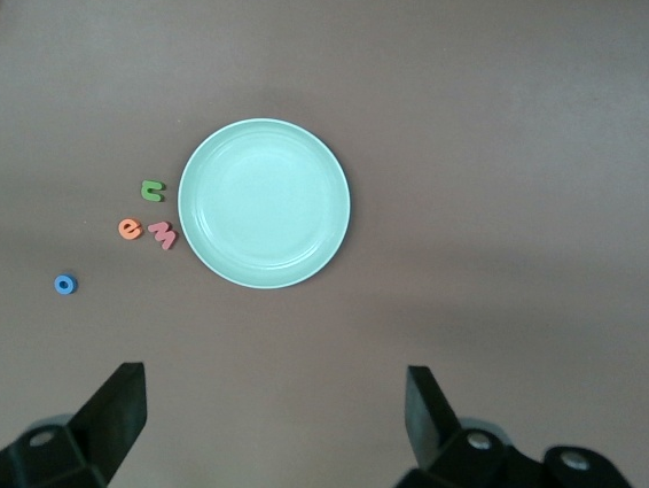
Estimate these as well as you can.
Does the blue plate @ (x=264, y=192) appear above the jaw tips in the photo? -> Yes.
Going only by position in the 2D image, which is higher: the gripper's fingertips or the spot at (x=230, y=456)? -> The gripper's fingertips.
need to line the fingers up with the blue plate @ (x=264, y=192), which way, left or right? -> Left.
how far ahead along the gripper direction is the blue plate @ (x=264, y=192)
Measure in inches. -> About 14.6 in.
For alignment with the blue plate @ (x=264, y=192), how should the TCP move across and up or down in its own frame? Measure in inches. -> 1.5 in left, 1.7 in up.
